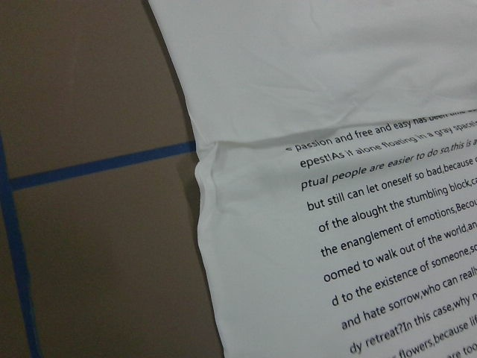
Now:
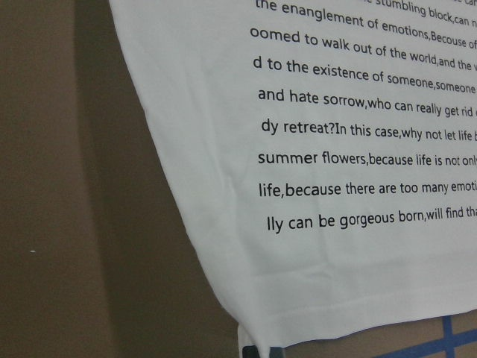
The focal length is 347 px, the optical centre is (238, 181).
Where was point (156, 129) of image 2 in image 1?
out of view
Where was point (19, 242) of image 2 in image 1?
out of view
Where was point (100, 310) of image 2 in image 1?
out of view
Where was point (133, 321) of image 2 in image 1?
out of view
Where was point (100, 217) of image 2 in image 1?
out of view
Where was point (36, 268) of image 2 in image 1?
out of view
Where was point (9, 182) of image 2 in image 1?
out of view
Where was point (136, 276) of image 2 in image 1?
out of view
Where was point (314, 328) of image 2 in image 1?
out of view
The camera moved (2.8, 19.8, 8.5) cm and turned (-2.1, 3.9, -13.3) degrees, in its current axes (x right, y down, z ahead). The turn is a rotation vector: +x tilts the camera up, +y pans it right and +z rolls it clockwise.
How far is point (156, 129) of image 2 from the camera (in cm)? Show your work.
Same point in image 1: out of view, so can't triangulate
Estimated depth ≈ 19.7 cm
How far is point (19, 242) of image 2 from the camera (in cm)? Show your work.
Same point in image 1: out of view, so can't triangulate
Estimated depth ≈ 18.0 cm
